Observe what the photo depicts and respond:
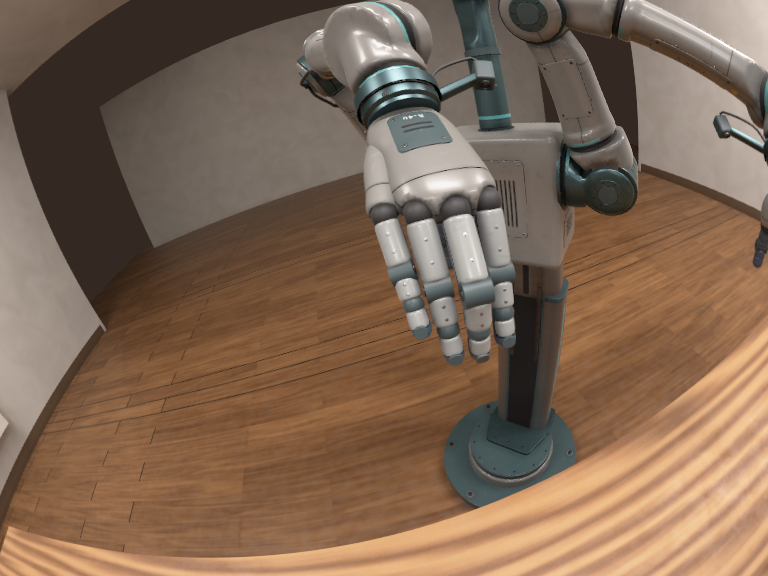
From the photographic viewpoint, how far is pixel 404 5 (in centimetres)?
20.9

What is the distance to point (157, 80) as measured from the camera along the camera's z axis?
461.5 centimetres

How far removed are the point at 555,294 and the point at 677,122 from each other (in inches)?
160.53

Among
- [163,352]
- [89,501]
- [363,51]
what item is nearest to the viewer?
[363,51]

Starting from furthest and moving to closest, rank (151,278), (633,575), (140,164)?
1. (140,164)
2. (151,278)
3. (633,575)

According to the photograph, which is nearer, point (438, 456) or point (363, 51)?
point (363, 51)

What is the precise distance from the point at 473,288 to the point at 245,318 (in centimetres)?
275.9

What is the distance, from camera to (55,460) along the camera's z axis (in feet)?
4.924

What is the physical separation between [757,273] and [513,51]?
6.437m

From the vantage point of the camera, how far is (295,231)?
13.869ft

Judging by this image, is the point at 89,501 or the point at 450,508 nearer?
the point at 450,508

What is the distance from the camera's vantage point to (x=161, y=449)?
156.7 cm

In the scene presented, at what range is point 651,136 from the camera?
10.245ft

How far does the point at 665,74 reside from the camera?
2442 millimetres

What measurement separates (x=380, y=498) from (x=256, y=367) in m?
1.254

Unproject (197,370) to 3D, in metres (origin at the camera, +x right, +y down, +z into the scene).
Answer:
(-1.365, 0.604, 2.172)

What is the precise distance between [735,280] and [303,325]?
3.241m

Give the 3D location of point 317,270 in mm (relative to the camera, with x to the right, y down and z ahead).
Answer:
(-612, -161, 3072)

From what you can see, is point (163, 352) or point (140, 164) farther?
point (140, 164)

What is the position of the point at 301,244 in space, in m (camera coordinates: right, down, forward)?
(-0.940, -0.496, 3.760)

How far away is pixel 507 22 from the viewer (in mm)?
325

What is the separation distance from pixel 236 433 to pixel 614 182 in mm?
1919

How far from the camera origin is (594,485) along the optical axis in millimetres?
406
